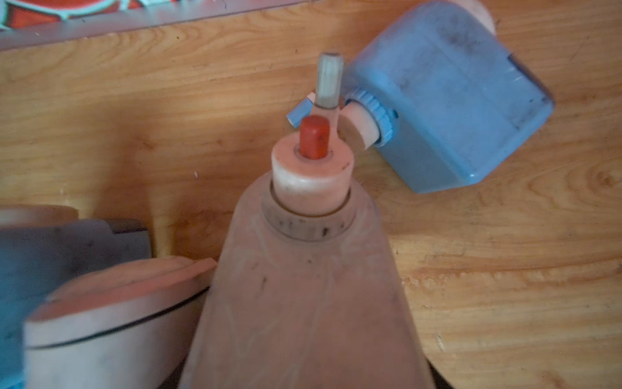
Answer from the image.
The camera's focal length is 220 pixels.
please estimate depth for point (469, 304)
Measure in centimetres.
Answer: around 13.9 centimetres
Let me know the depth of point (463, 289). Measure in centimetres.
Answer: around 14.0 centimetres
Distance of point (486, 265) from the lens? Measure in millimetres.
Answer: around 141 millimetres
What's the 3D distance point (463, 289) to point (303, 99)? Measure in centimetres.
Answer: around 16.2 centimetres
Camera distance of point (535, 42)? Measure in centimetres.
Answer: around 15.6 centimetres
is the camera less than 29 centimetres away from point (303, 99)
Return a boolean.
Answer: true
